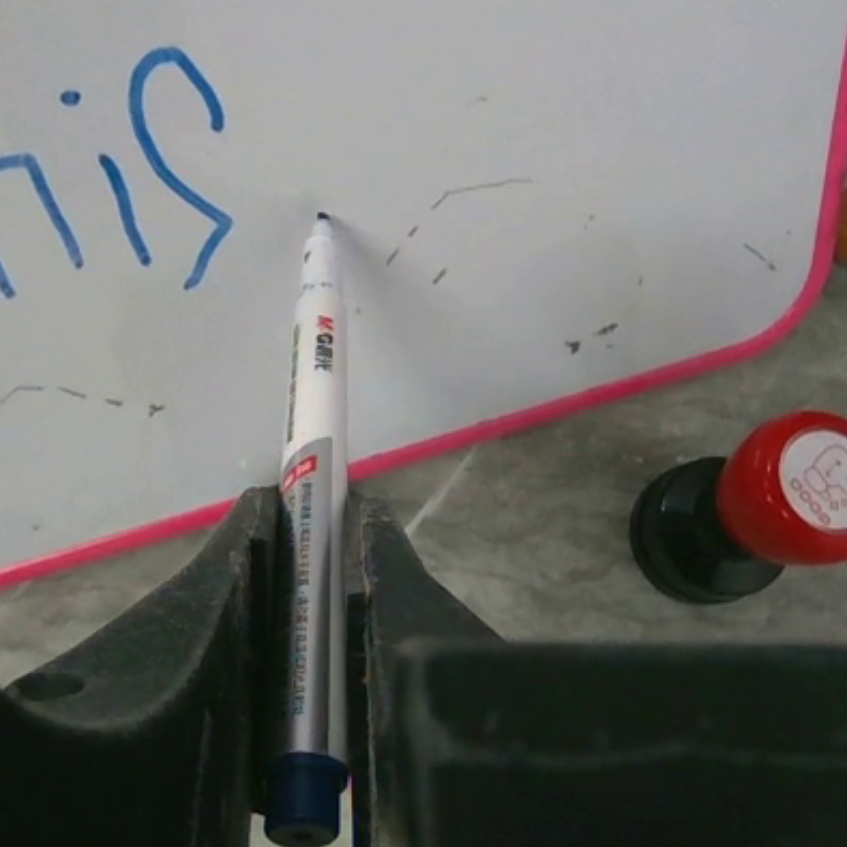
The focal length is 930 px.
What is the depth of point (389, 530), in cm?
13.0
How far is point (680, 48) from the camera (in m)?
0.20
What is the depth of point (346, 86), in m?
0.19
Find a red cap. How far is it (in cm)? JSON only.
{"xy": [805, 496], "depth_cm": 20.5}
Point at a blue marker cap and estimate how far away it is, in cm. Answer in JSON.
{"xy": [305, 775], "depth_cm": 10.3}
